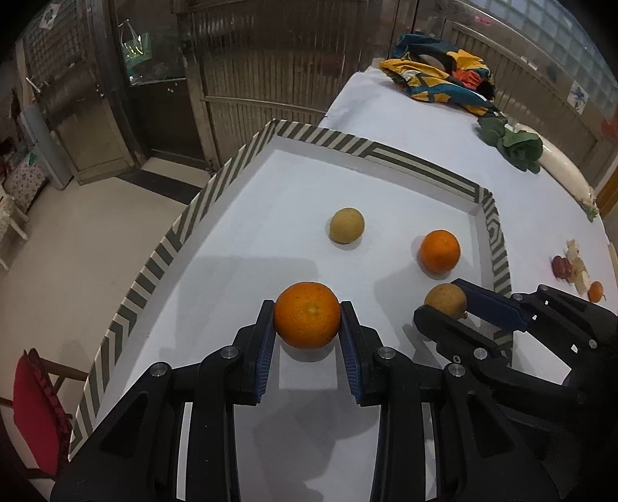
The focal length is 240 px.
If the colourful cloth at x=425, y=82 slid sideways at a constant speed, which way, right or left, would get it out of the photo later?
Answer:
left
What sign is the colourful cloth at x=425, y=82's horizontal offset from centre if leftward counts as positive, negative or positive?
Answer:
negative
